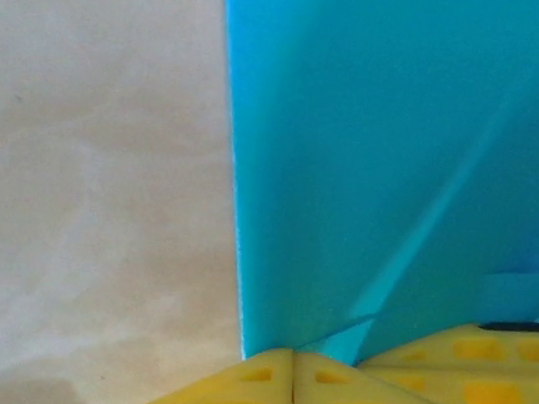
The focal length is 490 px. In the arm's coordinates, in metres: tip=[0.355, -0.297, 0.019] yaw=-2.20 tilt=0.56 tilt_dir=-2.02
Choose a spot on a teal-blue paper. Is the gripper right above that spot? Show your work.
Teal-blue paper: pixel (427, 40)
Where the gripper would land: (286, 368)
Error right in the image: about 0.027 m
Error up in the image: about 0.061 m
Image right, in the arm's axes = (cos(yaw), sin(yaw)) = (cos(-2.20), sin(-2.20)) = (-0.589, -0.808)
Image up, in the arm's axes = (-sin(yaw), cos(yaw)) = (0.808, -0.589)
Move = error right * image right + error up * image up = 0.027 * (-0.589, -0.808) + 0.061 * (0.808, -0.589) = (0.033, -0.058) m
New position = tip + move = (0.355, -0.297) + (0.033, -0.058) = (0.388, -0.355) m
Length of the move = sqrt(0.033^2 + (-0.058)^2) = 0.067 m
Lined up (within 0.02 m)? 0.067 >= 0.02, so no
